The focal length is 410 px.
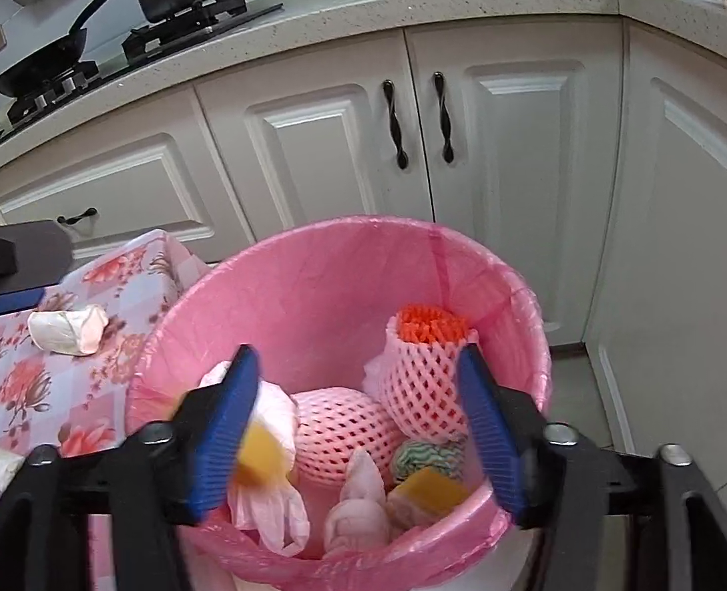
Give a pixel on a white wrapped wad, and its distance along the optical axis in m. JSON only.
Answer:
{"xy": [67, 329], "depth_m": 0.325}

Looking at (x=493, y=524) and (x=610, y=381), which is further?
(x=610, y=381)

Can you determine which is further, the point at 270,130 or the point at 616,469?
the point at 270,130

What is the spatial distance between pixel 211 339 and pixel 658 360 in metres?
0.566

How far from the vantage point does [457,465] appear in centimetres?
25.2

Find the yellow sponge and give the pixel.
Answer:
(260, 456)

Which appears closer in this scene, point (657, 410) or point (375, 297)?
point (375, 297)

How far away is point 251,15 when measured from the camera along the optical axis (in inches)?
24.15

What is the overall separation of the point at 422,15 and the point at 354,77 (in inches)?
4.84

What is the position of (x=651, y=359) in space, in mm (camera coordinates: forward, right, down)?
(498, 424, 106)

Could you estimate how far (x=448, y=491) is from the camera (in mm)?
222

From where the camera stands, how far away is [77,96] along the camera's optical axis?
490mm

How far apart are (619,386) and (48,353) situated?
0.859 m

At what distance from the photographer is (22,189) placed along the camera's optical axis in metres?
0.622

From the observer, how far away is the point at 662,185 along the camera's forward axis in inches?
15.84

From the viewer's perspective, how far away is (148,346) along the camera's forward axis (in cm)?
23.6

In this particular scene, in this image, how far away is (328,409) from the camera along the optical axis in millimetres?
273

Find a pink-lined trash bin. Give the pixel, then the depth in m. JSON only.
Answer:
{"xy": [354, 228], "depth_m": 0.293}

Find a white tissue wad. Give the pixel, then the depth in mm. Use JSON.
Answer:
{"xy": [268, 510], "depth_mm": 219}

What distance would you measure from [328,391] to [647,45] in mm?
507

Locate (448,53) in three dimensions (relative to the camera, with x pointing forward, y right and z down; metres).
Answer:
(0.432, 0.106, -0.293)
